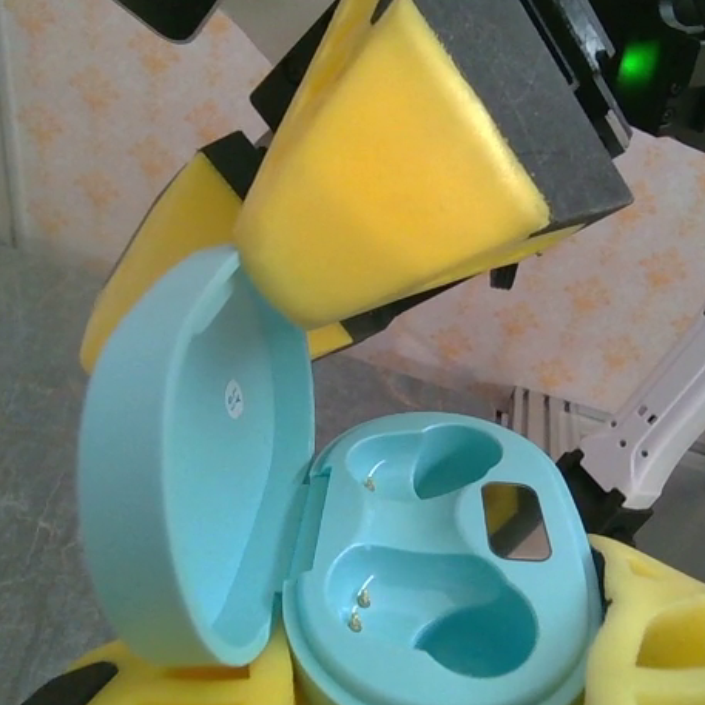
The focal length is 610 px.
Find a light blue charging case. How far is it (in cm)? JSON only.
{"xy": [446, 647], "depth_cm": 7.5}
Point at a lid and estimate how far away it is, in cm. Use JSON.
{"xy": [202, 437], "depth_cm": 7.5}
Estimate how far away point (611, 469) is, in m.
0.466
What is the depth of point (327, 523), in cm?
8.1
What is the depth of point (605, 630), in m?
0.065
